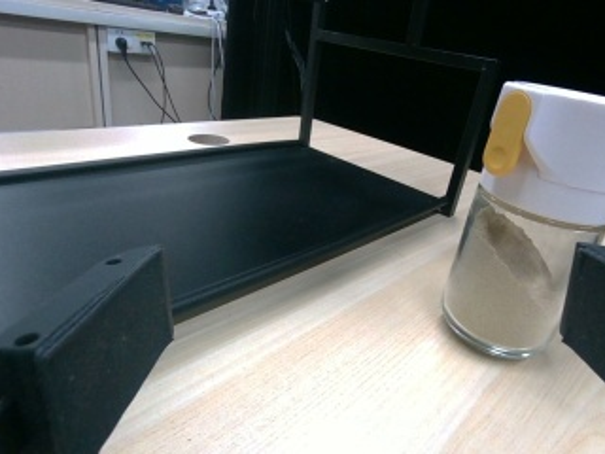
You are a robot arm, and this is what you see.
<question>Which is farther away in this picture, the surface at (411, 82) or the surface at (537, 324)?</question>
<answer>surface at (411, 82)</answer>
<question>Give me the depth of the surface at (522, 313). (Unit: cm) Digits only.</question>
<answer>19.2</answer>
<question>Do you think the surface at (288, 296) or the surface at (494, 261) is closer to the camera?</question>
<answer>surface at (494, 261)</answer>
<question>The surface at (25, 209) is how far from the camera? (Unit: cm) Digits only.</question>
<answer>29.0</answer>
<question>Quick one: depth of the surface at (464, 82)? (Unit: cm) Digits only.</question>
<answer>106.4</answer>
